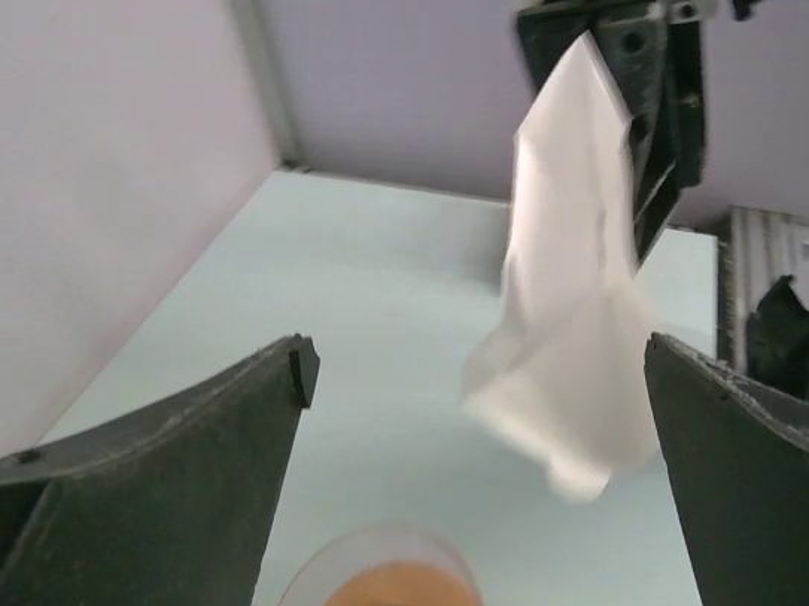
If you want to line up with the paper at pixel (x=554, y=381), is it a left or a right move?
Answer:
Right for the paper at pixel (x=554, y=381).
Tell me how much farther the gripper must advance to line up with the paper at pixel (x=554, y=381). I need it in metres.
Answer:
0.01 metres in the pointing direction.
